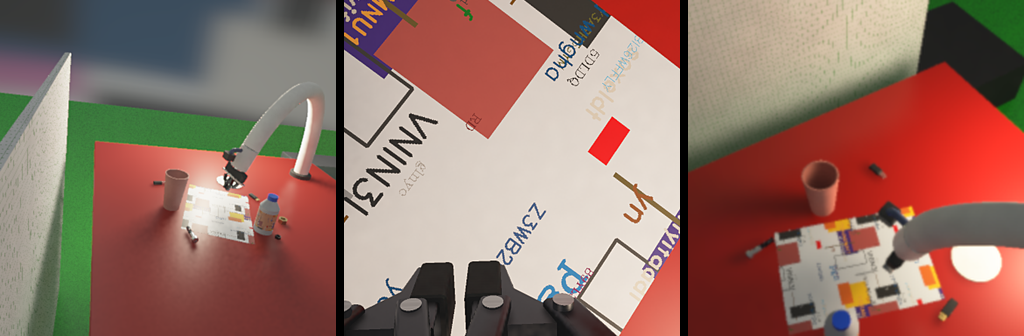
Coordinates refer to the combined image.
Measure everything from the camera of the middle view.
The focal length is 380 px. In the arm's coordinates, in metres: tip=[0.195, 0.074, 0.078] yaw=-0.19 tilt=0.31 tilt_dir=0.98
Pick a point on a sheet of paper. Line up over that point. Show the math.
Sheet of paper: at (423, 144)
Spot straight below the gripper: (457, 254)
Error right in the image: about -0.012 m
Error up in the image: about 0.043 m
Image right, in the arm's axes = (cos(yaw), sin(yaw)) = (cos(-0.19), sin(-0.19)) = (0.982, -0.189)
Image up, in the arm's axes = (-sin(yaw), cos(yaw)) = (0.189, 0.982)
Move = error right * image right + error up * image up = -0.012 * (0.982, -0.189) + 0.043 * (0.189, 0.982) = (-0.004, 0.044) m
Target = tip + move = (0.195, 0.074) + (-0.004, 0.044) = (0.191, 0.118) m
Distance to move = sqrt((-0.004)^2 + 0.044^2) = 0.044 m
Lined up to begin with (within 0.02 m)? 0.044 >= 0.02, so no
